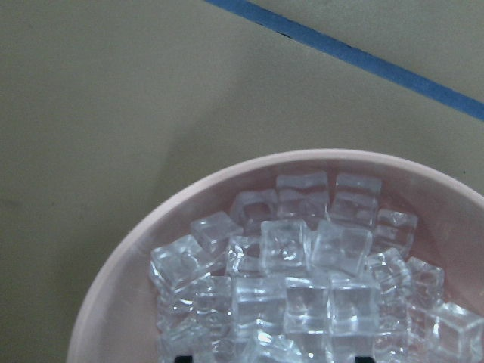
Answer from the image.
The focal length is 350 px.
Input: What does the ice at [342, 247] measure across in mm? Leave out the unit.
Output: 27
Input: camera to the ice at [342, 247] distance pls
Give it in mm. Leave out the unit.
Output: 165
